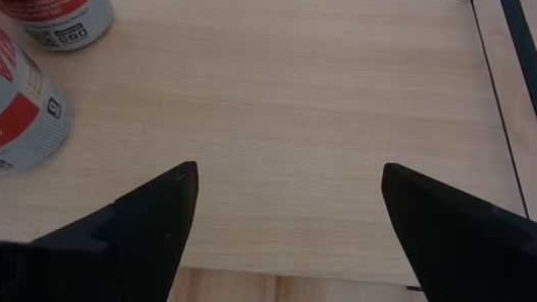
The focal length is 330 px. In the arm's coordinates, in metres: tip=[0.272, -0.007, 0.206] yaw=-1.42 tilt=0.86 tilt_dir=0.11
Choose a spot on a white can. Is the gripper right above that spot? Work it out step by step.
White can: at (3, 108)
Spot straight below the gripper: (277, 224)
Offset right in the picture ≈ -0.117 m
Offset up in the picture ≈ 0.033 m
Picture right, in the arm's axes = (cos(yaw), sin(yaw)) = (cos(-1.42), sin(-1.42)) = (0.150, -0.989)
Picture up, in the arm's axes = (-sin(yaw), cos(yaw)) = (0.989, 0.150)
Move = offset right × picture right + offset up × picture up = -0.117 × (0.150, -0.989) + 0.033 × (0.989, 0.150) = (0.015, 0.121) m
Target = tip + move = (0.272, -0.007) + (0.015, 0.121) = (0.287, 0.114) m
Distance to move = √(0.015² + 0.121²) = 0.122 m
Lined up (within 0.02 m)? 0.122 ≥ 0.02, so no
